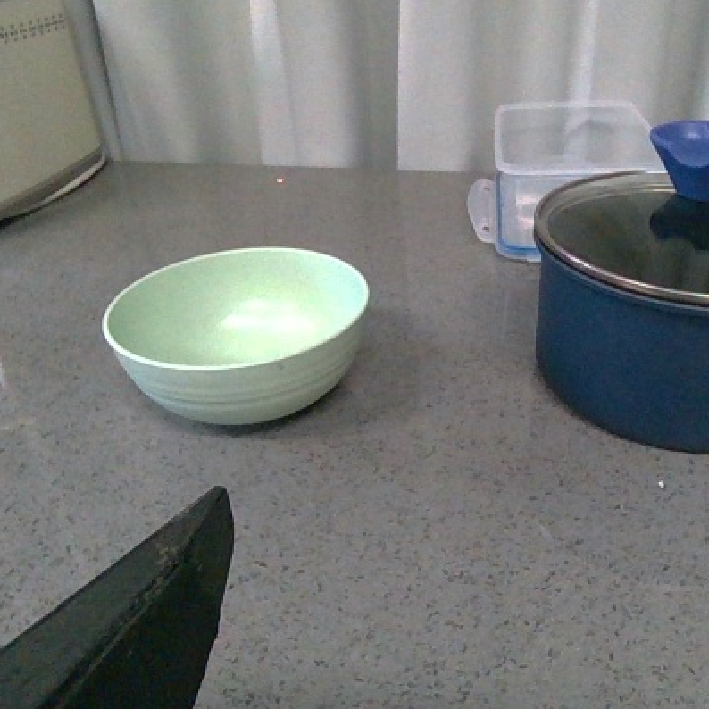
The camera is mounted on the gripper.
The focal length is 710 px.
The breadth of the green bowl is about 12.1 cm.
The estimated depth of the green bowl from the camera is 41.8 cm.
